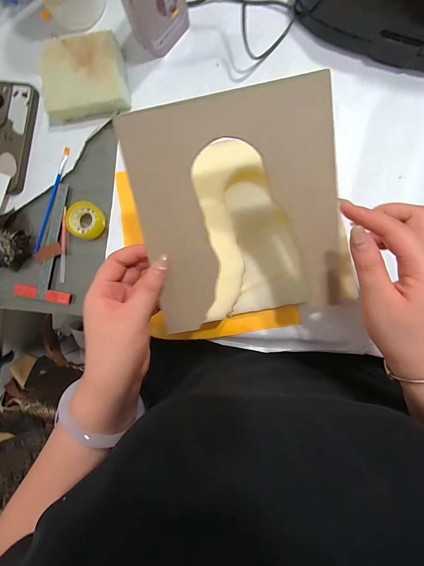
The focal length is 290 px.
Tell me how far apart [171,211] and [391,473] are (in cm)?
26.0

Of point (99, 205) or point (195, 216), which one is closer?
point (195, 216)

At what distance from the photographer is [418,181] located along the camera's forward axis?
14.67 inches

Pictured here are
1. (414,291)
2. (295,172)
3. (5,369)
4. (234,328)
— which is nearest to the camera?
(414,291)

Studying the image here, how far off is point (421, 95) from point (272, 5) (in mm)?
239

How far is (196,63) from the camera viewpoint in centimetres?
40.5

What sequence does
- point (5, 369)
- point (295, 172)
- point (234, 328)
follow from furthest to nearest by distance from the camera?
point (5, 369)
point (234, 328)
point (295, 172)

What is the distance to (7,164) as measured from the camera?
41.5 cm

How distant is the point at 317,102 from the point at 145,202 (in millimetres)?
169

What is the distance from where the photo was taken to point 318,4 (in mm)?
376

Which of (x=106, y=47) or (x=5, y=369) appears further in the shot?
(x=5, y=369)

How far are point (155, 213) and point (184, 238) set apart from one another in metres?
0.036

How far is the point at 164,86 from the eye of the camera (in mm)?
404

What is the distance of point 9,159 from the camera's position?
41.6cm

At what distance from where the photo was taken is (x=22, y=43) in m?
0.435

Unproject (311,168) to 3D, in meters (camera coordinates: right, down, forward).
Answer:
(0.089, -0.102, 0.254)

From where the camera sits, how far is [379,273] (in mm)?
231

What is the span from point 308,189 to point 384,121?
22.9cm

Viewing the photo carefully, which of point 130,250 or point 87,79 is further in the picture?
point 87,79

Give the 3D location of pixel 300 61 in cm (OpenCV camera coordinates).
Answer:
(12.2, -30.5, 39.3)

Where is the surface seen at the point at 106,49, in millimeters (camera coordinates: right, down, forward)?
(-145, -320, 392)

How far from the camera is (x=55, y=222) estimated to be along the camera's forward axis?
16.13 inches
